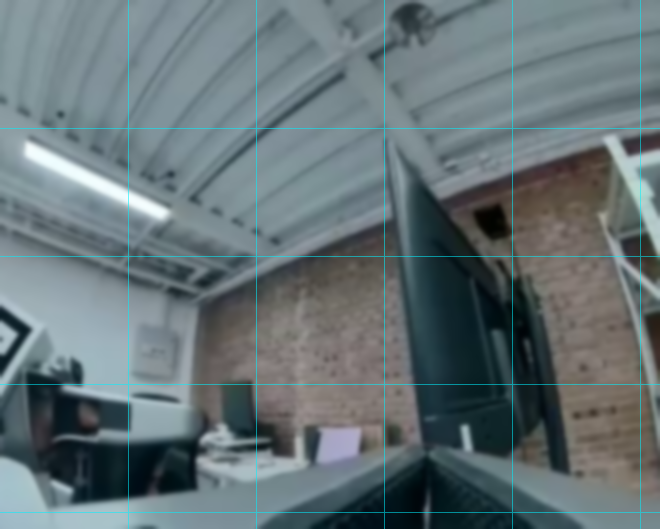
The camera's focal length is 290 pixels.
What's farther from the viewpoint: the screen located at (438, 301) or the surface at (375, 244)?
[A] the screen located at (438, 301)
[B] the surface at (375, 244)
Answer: [B] the surface at (375, 244)
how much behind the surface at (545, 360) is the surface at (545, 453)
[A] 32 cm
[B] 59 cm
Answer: [A] 32 cm
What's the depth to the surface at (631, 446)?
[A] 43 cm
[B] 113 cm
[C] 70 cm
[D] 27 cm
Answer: [C] 70 cm
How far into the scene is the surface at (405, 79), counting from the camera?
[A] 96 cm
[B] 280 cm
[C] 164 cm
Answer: [C] 164 cm
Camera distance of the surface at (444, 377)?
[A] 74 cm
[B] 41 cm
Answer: [B] 41 cm
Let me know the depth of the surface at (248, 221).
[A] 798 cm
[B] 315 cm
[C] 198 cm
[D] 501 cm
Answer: [B] 315 cm
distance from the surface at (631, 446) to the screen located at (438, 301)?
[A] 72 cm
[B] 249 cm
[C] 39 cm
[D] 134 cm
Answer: [D] 134 cm
